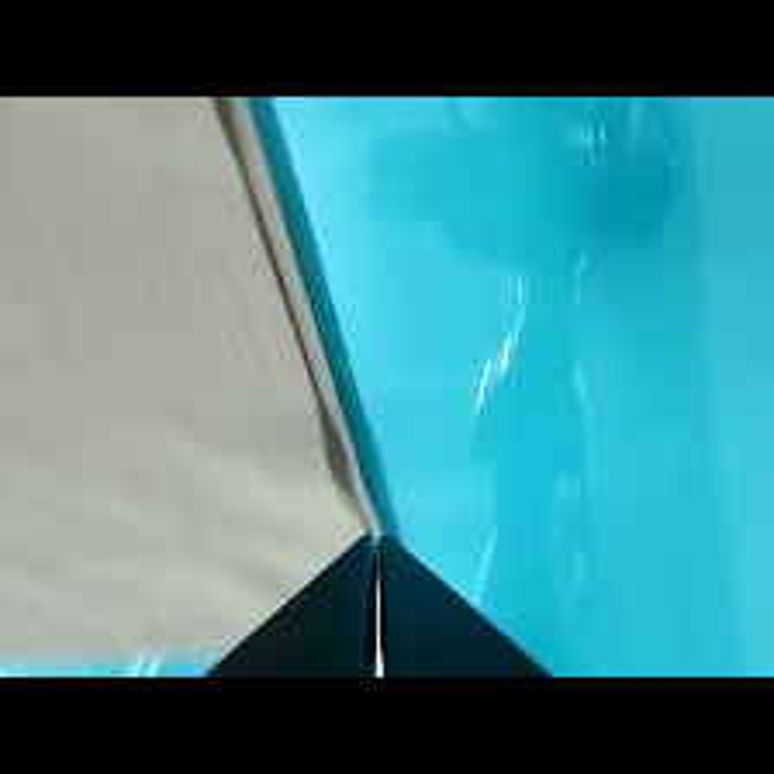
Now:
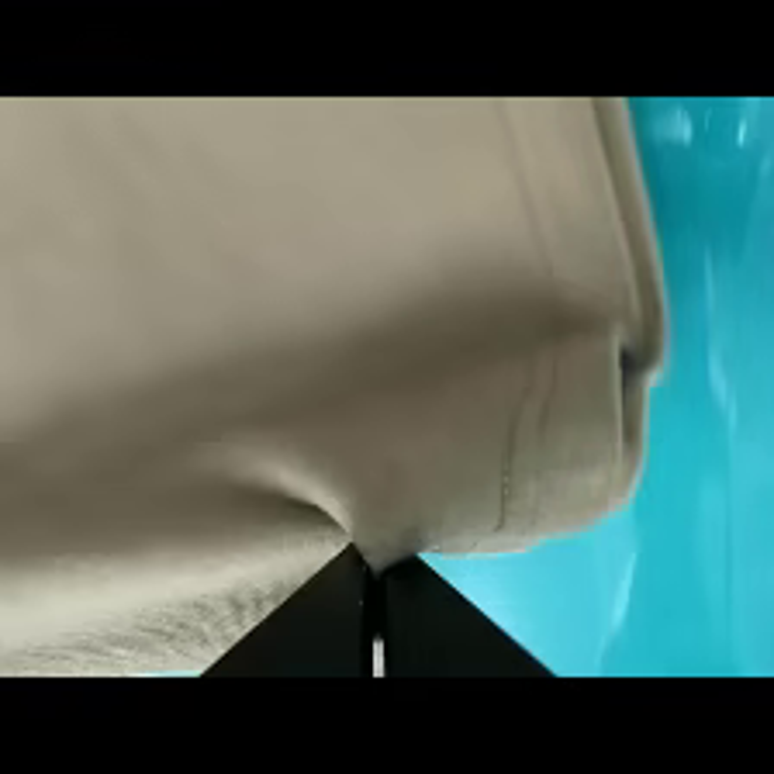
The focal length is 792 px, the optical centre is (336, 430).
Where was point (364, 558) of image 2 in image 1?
on the gripper
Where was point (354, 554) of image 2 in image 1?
on the gripper
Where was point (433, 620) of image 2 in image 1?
on the gripper
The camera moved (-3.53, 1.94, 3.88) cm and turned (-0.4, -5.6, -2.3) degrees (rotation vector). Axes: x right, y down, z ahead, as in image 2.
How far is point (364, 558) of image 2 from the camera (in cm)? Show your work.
Same point in image 1: it moves with the camera, so can't triangulate
Estimated depth ≈ 17.9 cm
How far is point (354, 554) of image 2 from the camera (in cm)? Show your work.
Same point in image 1: it moves with the camera, so can't triangulate
Estimated depth ≈ 18.1 cm
